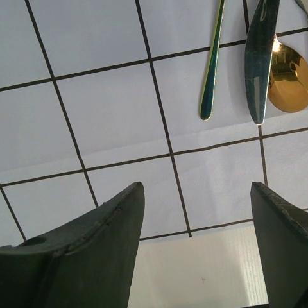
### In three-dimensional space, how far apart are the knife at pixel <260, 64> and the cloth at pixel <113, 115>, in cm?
13 cm

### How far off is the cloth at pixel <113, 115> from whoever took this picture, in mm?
248 mm

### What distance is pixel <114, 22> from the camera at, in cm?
22 cm

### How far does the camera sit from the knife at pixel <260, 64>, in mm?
204 mm

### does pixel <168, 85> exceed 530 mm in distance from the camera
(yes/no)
no

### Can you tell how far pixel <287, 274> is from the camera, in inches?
3 in

